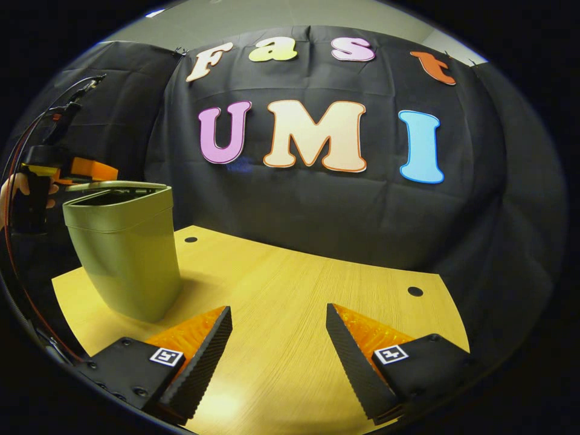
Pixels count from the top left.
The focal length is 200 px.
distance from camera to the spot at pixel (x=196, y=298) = 40 cm
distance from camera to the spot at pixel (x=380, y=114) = 54 cm
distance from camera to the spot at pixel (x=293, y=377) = 22 cm
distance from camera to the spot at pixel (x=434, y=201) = 54 cm
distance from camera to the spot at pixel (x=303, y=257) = 68 cm
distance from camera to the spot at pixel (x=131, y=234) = 23 cm
